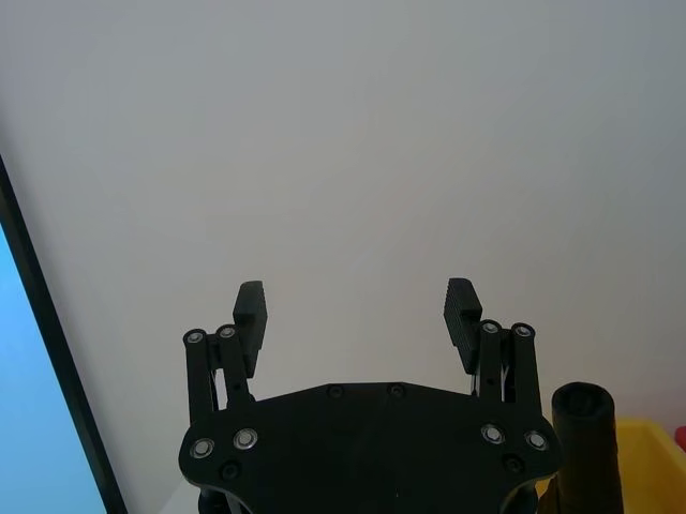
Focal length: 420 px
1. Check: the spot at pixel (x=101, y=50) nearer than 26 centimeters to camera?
no
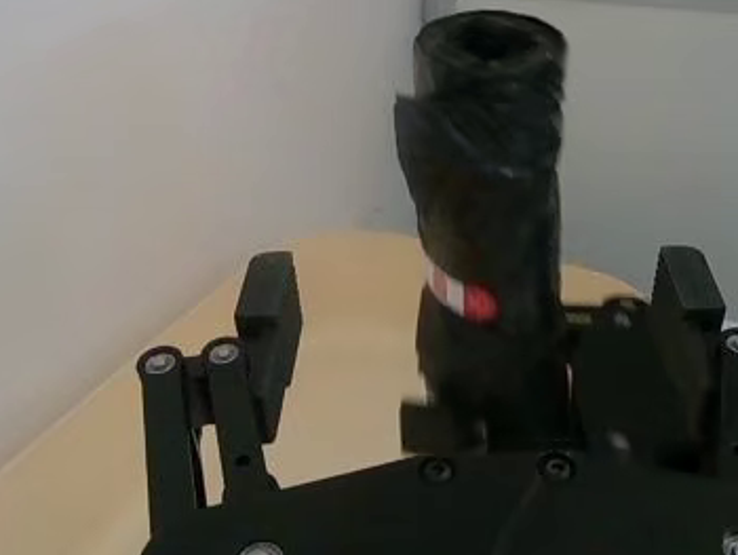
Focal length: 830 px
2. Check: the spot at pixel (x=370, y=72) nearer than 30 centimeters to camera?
no
